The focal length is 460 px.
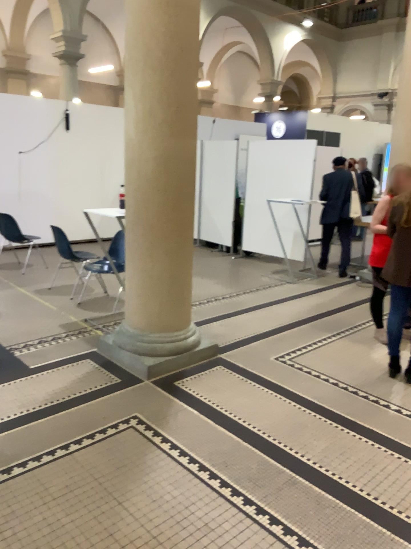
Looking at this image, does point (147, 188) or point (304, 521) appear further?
point (147, 188)

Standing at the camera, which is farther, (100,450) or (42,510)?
(100,450)

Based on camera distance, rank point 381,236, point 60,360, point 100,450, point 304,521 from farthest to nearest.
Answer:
point 381,236 > point 60,360 > point 100,450 > point 304,521

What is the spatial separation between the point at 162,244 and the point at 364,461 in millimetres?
1922

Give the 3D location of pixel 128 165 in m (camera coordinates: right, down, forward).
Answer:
(-0.55, -0.76, 3.26)

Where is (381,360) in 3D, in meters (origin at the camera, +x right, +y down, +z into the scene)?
(1.47, 0.74, 3.88)

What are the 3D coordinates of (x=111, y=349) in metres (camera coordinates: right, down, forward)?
(-0.74, 0.60, 3.60)

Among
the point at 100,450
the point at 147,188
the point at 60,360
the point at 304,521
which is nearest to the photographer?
the point at 304,521

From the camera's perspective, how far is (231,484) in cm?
230

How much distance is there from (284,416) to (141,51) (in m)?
2.57

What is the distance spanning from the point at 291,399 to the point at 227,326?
4.51 ft

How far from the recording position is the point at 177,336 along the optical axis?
11.9 feet

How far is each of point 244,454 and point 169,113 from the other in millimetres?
2240

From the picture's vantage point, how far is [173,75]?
312 centimetres

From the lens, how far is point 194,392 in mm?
3211

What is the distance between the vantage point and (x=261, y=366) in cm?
366

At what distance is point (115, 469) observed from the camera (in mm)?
2385

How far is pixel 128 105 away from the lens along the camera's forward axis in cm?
316

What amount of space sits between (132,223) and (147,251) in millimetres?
230

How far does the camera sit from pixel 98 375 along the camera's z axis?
3385mm

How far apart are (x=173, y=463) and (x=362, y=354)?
2181 mm

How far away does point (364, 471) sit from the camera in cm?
245

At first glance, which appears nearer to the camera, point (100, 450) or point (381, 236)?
point (100, 450)
